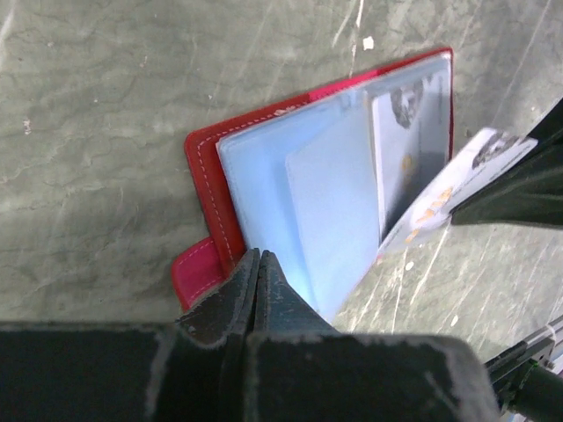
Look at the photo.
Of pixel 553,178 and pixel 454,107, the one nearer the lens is pixel 553,178.
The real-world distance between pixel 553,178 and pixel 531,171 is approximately 12 millimetres.
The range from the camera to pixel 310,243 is 176 millimetres.
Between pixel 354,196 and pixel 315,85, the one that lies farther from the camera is pixel 354,196.
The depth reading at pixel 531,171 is 192 millimetres.
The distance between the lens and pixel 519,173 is 196 millimetres.
